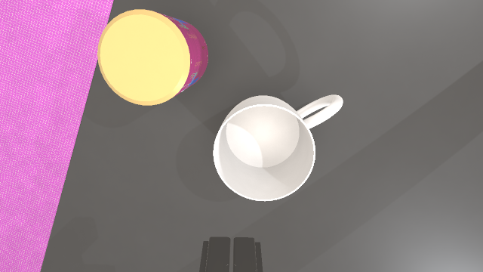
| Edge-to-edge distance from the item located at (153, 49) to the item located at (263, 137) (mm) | 46 mm |
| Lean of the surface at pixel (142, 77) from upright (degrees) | 90 deg |
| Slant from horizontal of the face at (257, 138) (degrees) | 0 deg |
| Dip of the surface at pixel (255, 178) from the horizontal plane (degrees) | 87 deg |
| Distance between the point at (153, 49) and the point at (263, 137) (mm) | 167 mm |
